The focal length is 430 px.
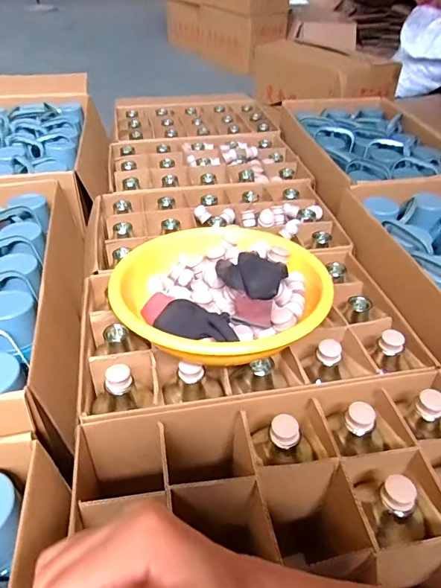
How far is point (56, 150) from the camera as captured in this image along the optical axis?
1.291 meters

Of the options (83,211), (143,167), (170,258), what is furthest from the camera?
(143,167)

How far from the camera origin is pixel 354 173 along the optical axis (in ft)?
4.011

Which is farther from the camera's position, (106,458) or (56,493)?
(106,458)

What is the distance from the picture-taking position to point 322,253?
3.222 feet

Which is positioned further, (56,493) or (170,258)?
(170,258)

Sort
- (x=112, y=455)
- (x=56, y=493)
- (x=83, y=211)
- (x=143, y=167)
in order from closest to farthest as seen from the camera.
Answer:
1. (x=56, y=493)
2. (x=112, y=455)
3. (x=83, y=211)
4. (x=143, y=167)

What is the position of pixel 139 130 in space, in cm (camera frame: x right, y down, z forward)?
(-28.2, -57.0, 151.1)

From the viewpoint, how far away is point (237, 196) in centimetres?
118.9

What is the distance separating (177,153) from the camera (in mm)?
1399

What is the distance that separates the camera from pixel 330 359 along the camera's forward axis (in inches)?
28.67

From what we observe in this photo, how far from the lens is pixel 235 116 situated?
1664mm

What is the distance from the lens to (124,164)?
4.302 feet

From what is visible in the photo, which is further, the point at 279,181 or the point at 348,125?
the point at 348,125

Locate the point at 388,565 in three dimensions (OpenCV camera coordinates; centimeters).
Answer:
(19.3, 31.2, 49.7)

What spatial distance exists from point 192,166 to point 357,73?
1060 mm

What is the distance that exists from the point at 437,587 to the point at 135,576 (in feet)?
2.018

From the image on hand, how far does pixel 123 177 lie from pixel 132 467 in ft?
2.797

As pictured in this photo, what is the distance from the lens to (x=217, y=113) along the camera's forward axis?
169.0 centimetres

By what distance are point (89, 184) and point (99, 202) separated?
61mm

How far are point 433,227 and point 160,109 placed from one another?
3.794 feet

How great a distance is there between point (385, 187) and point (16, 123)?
1.178 m

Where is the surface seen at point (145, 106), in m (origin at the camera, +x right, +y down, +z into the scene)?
(-0.298, -0.747, 1.727)
